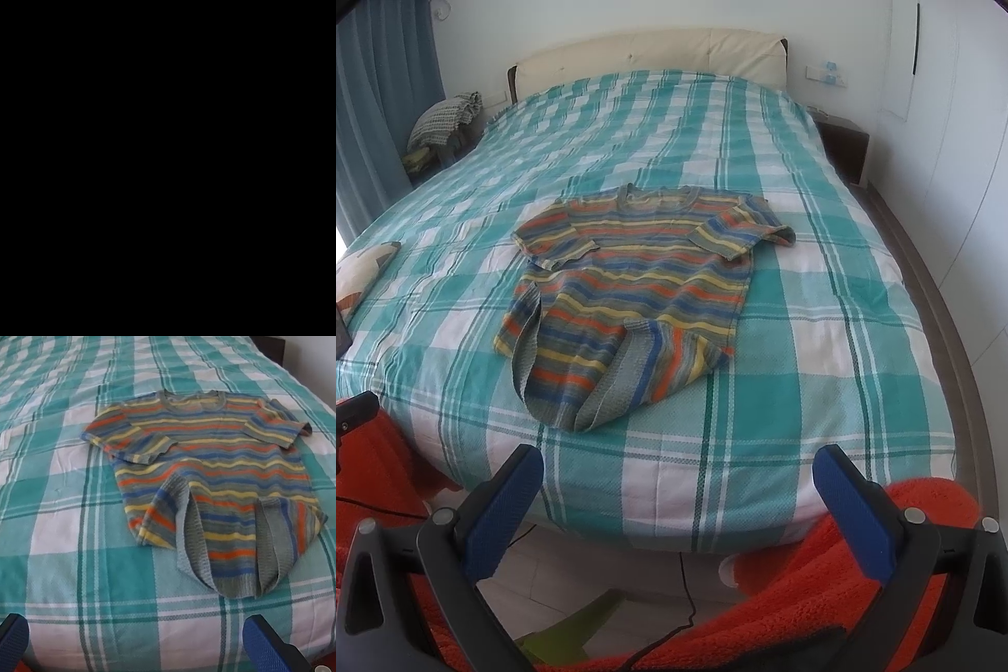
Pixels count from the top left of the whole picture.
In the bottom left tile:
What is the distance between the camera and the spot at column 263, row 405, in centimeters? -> The depth is 56.1 cm.
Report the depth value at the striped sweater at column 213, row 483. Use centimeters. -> 39.2 cm or so.
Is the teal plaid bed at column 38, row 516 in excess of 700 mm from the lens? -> no
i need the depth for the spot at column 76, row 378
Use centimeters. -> Depth: 78.0 cm.
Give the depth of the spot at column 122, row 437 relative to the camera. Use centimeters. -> Depth: 48.7 cm.
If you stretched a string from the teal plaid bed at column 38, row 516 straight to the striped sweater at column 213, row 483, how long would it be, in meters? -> Best guess: 0.279 m.
